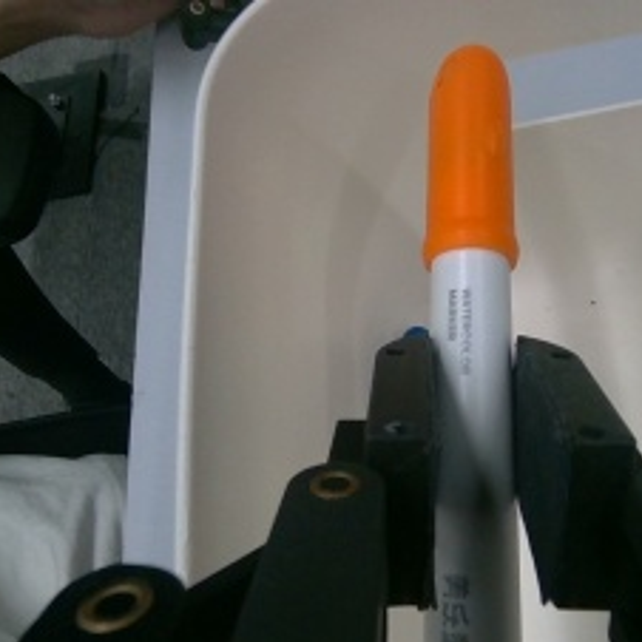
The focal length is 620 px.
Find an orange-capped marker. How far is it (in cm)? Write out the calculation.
Pixel: (472, 106)
Edges: (429, 158), (509, 155)
Span in the image = √((509 - 429)² + (158 - 155)²) = 80 px
Actual span ≈ 1.6 cm
Distance from the camera = focal length · actual span / span in the image = 620 · 1.6 / 80 = 12.4 cm
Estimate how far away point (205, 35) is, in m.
0.24
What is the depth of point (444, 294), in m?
0.11
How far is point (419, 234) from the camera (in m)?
0.22
